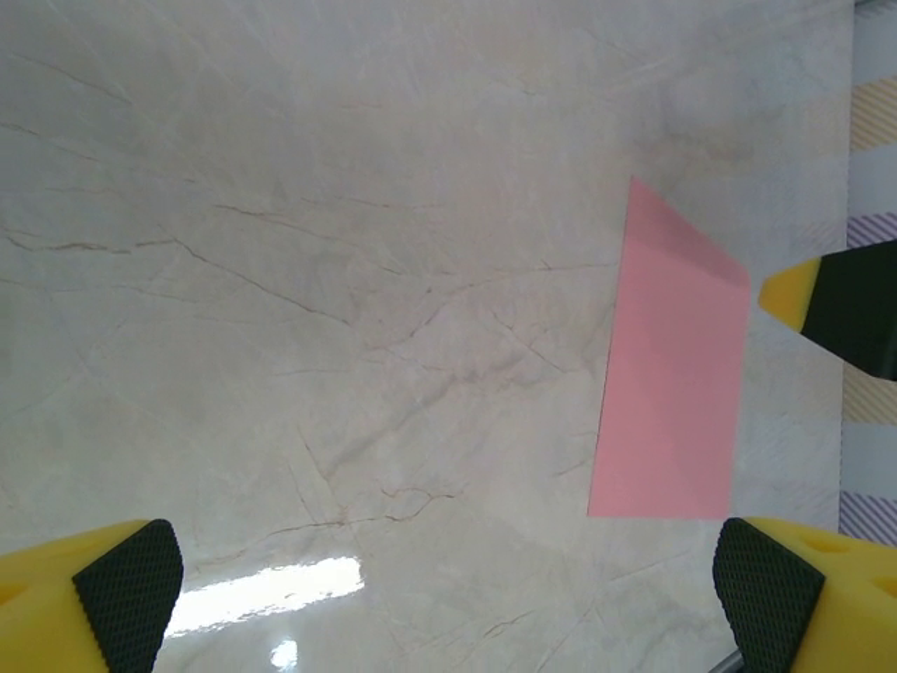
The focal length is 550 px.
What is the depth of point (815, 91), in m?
0.557
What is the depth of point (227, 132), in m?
0.159
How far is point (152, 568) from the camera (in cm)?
8.6
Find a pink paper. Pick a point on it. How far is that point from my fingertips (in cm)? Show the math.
Where the fingertips would meet: pixel (445, 546), depth ≈ 9.3 cm
Pink paper: pixel (667, 428), depth ≈ 34.4 cm
Forward = object depth - fingertip depth = 34.4 - 9.3 = 25.1 cm
Right of the fingertips ≈ 14.2 cm
Down from the fingertips ≈ 2.1 cm
Total distance = √(forward² + right² + down²) = √(25.1² + 14.2² + 2.1²) = 28.9 cm
